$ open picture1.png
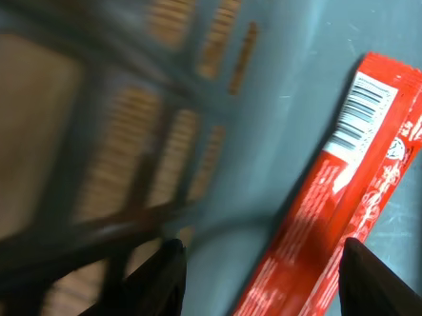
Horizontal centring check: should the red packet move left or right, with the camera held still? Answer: left
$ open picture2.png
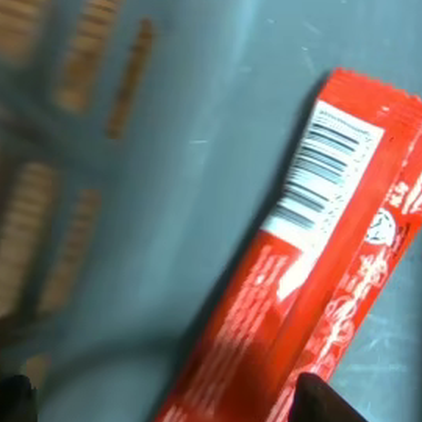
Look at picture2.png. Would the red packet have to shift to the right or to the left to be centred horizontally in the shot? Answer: left
